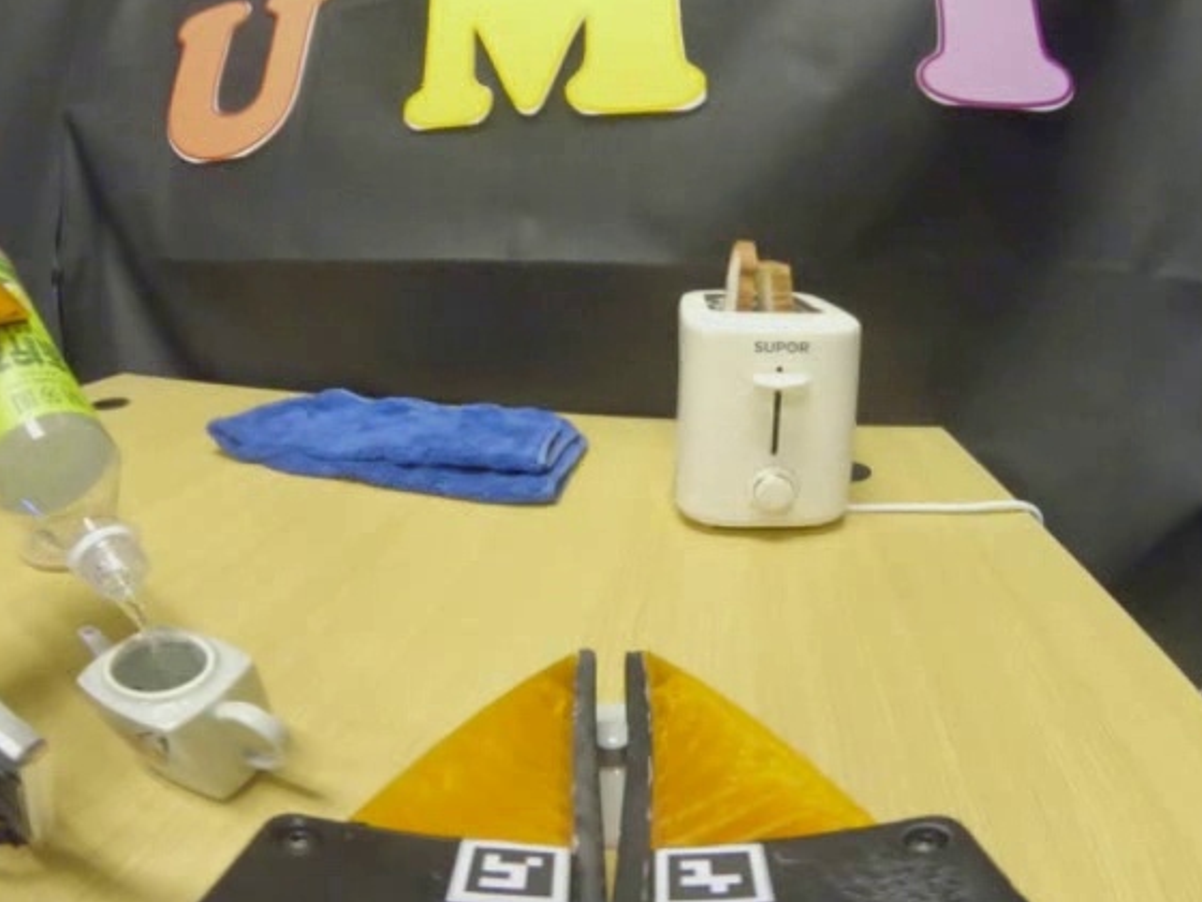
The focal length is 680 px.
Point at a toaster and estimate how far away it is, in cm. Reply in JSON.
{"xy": [763, 379], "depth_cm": 43.9}
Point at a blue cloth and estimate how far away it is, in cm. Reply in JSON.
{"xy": [488, 454], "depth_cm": 55.4}
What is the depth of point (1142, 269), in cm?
53.3
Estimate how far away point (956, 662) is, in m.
0.286
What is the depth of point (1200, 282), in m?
0.506
